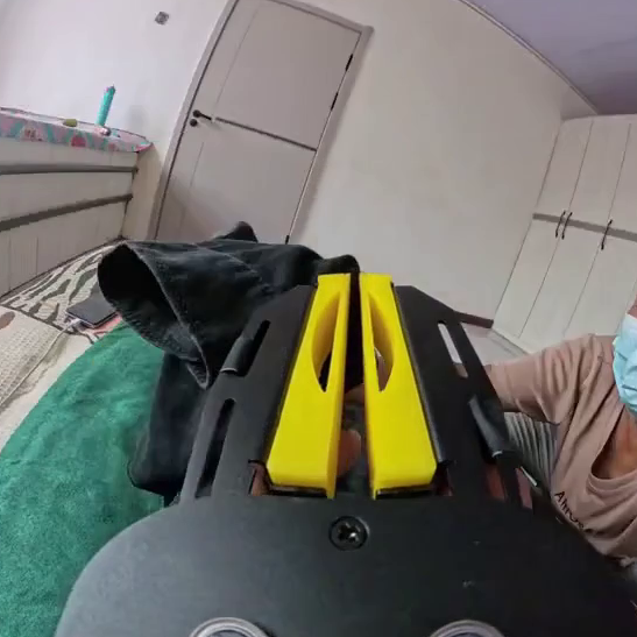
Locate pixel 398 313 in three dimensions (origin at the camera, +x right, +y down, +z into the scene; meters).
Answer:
(0.025, -0.001, 0.101)

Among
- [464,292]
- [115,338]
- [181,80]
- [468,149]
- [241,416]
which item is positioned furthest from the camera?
[464,292]

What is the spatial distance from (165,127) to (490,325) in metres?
3.42

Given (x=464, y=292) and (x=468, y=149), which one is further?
(x=464, y=292)

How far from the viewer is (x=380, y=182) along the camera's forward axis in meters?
2.36

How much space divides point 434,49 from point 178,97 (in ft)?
6.58

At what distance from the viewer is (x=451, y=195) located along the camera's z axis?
96.92 inches

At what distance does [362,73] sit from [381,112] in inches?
13.01

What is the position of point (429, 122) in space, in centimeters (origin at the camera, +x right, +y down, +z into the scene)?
(84.7, -153.9, 218.3)

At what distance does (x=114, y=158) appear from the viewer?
1.71 m

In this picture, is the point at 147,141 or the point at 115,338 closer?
the point at 115,338

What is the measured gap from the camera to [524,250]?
2728 millimetres

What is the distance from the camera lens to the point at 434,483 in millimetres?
65

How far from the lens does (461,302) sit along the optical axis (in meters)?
2.91

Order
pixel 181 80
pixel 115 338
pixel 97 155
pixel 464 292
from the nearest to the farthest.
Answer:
pixel 115 338
pixel 97 155
pixel 181 80
pixel 464 292

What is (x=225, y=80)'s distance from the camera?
188.4 cm

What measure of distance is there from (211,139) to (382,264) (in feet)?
5.43

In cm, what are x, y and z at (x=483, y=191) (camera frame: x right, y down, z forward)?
(144.0, -110.2, 248.2)

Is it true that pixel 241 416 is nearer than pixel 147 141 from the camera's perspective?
Yes

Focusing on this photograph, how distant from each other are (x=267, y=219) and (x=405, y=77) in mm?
1546

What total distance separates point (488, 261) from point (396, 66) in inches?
75.40

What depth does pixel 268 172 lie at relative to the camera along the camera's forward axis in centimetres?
222.3

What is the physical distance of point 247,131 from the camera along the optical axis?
2.07 meters
